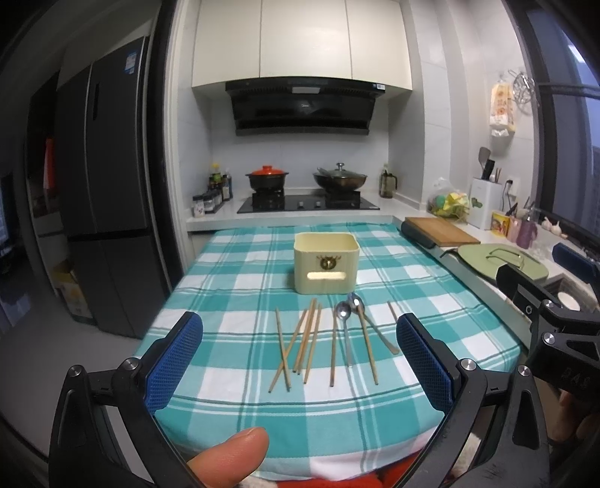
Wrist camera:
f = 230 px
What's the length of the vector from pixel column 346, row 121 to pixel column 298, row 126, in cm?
32.6 cm
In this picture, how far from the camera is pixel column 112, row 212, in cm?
92.8 cm
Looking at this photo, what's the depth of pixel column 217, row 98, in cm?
123.6 cm
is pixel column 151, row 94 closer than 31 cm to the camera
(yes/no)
no
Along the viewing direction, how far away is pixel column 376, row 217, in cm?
108.4 cm
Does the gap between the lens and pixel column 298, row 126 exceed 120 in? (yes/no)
no
